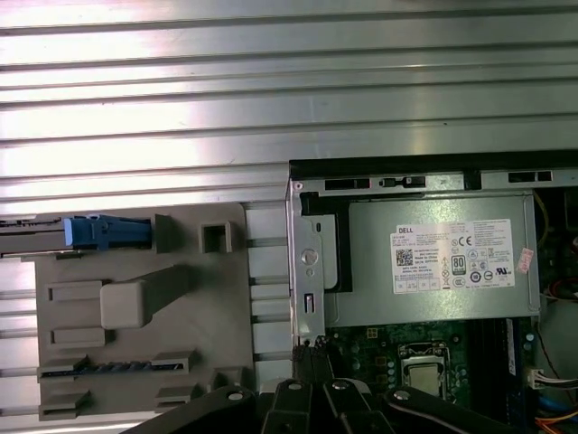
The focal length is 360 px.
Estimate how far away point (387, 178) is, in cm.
21.1
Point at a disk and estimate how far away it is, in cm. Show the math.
Position in the image: (99, 231)
Edges: (108, 215), (108, 249)
Size in pixels = 249 − 215 = 34 px
True size ≈ 2.4 cm
Depth = focal length × true size / size in pixels = 360 × 2.4 / 34 = 25.4 cm
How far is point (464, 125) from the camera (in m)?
0.39
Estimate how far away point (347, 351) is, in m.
0.35
